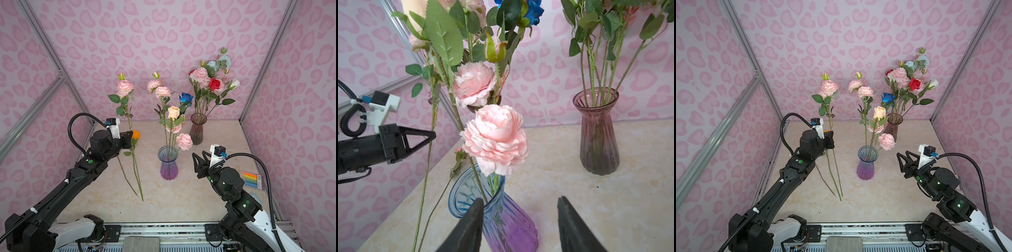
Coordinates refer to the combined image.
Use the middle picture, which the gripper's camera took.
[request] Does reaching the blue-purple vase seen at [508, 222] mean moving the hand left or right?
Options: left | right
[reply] left
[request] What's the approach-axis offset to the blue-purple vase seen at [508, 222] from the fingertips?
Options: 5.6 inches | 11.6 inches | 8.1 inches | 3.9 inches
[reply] 3.9 inches
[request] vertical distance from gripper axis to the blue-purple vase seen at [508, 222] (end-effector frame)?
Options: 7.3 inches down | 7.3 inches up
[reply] 7.3 inches down
